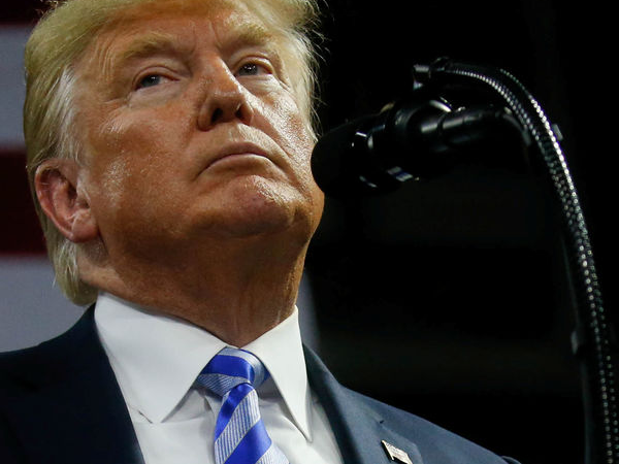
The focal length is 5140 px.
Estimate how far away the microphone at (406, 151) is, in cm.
297.4
